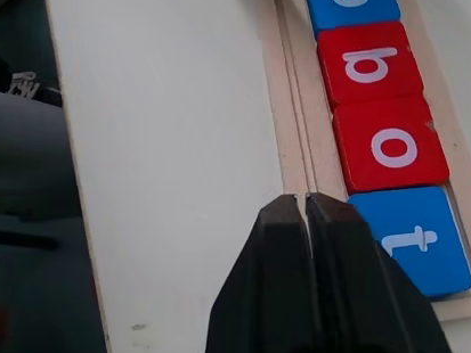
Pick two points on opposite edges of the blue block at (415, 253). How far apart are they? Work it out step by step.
Physical size ≈ 3.0 cm
Edges: (395, 190), (429, 296)
Apparent size = √((429 − 395)² + (296 − 190)²) = 111 px
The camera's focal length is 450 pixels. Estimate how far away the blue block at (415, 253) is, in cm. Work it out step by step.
Distance = focal length × physical size ÷ apparent size = 450 × 3.0 ÷ 111 = 12.2 cm
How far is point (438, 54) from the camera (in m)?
0.152
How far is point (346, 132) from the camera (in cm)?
13.6
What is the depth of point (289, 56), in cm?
15.5
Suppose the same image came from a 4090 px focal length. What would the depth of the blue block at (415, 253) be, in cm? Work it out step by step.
Distance = focal length × physical size ÷ apparent size = 4090 × 3.0 ÷ 111 = 110.5 cm
